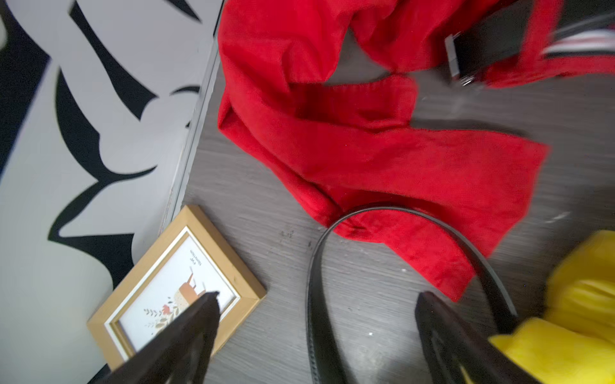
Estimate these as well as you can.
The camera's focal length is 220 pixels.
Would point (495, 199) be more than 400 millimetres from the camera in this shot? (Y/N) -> N
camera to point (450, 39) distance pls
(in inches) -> Somewhere near 7.8 inches.
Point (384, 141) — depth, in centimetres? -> I'd say 21.3 centimetres.
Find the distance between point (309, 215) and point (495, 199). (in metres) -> approx 0.188 metres
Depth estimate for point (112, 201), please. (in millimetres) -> It's 271 millimetres away.
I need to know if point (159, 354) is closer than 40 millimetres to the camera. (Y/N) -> N
